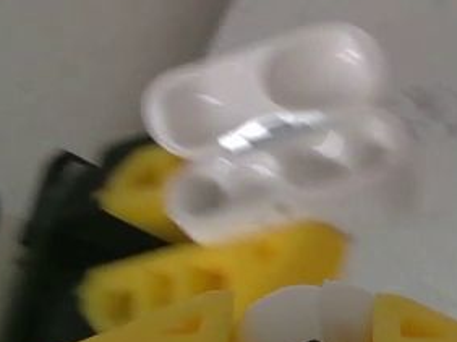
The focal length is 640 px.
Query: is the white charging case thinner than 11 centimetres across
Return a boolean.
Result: true
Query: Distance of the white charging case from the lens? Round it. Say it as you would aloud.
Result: fifteen centimetres
